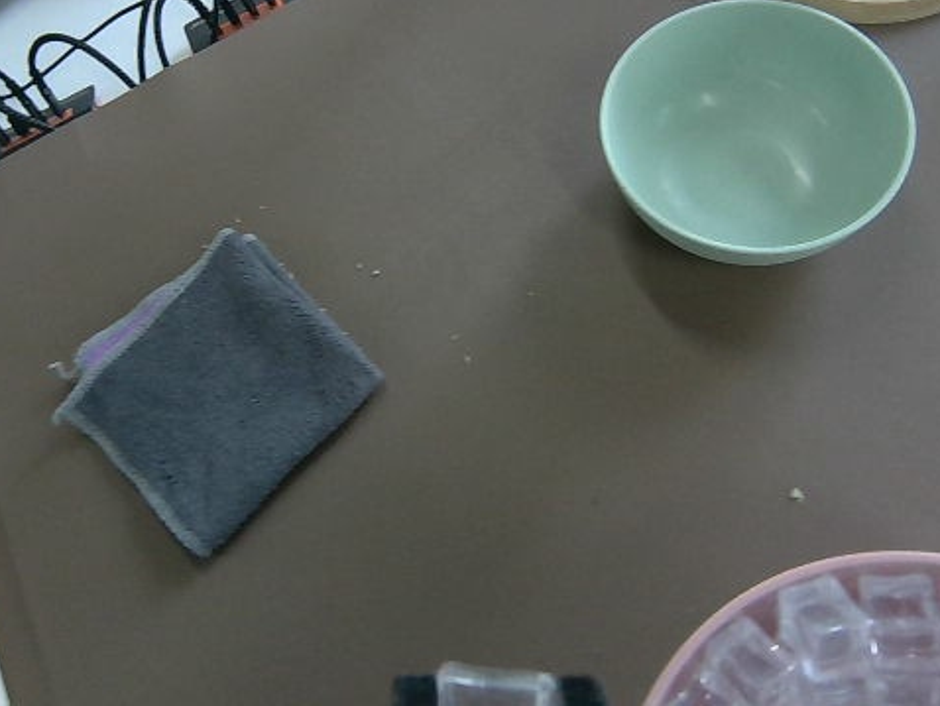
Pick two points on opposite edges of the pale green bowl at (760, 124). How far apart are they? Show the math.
Actual size ≈ 13.1 cm
Edges: (625, 194), (889, 62)
Size in the image = √((889 - 625)² + (194 - 62)²) = 295 px
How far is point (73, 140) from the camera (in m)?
0.55
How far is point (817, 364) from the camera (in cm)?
41.4
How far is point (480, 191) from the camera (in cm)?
48.4
